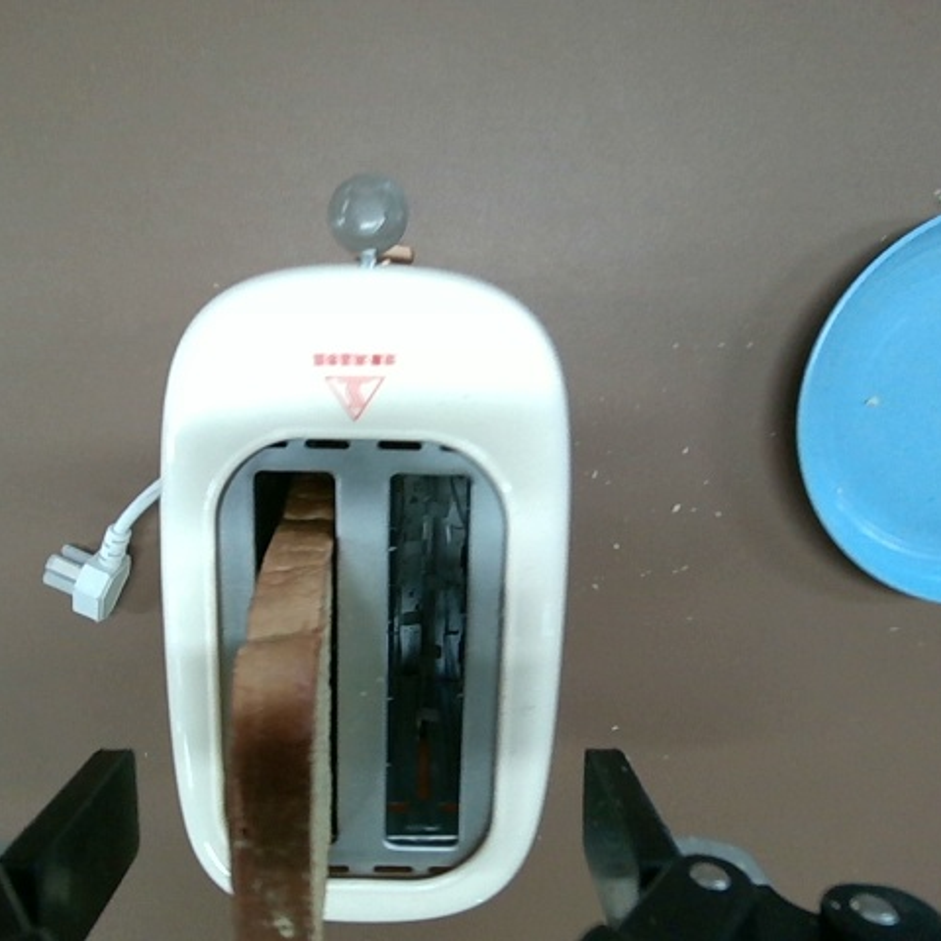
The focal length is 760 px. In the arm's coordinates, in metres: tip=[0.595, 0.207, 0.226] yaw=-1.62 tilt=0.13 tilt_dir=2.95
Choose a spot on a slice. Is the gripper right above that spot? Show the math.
Slice: at (289, 649)
Spot straight below the gripper: (382, 620)
Gap right in the picture ≈ -0.018 m
Gap up in the picture ≈ 0.018 m, after correcting for the viewing angle (in raw pixels, the point is below the landing spot)
Picture right, in the arm's axes = (cos(yaw), sin(yaw)) = (cos(-1.62), sin(-1.62)) = (-0.049, -0.999)
Picture up, in the arm's axes = (-sin(yaw), cos(yaw)) = (0.999, -0.049)
Move = gap right · picture right + gap up · picture up = -0.018 · (-0.049, -0.999) + 0.018 · (0.999, -0.049) = (0.019, 0.017) m
Goal = tip + move = (0.595, 0.207) + (0.019, 0.017) = (0.614, 0.224) m
Distance to move = √(0.019² + 0.017²) = 0.025 m
Lined up (within 0.02 m)? 0.025 ≥ 0.02, so no
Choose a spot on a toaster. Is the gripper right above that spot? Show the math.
Toaster: at (365, 336)
Spot straight below the gripper: (382, 620)
Gap right in the picture ≈ -0.001 m
Gap up in the picture ≈ 0.089 m
Picture right, in the arm's axes = (cos(yaw), sin(yaw)) = (cos(-1.62), sin(-1.62)) = (-0.049, -0.999)
Picture up, in the arm's axes = (-sin(yaw), cos(yaw)) = (0.999, -0.049)
Move = gap right · picture right + gap up · picture up = -0.001 · (-0.049, -0.999) + 0.089 · (0.999, -0.049) = (0.089, -0.003) m
Goal = tip + move = (0.595, 0.207) + (0.089, -0.003) = (0.684, 0.204) m
Distance to move = √(0.089² + (-0.003)²) = 0.089 m
Lined up (within 0.02 m)? 0.089 ≥ 0.02, so no
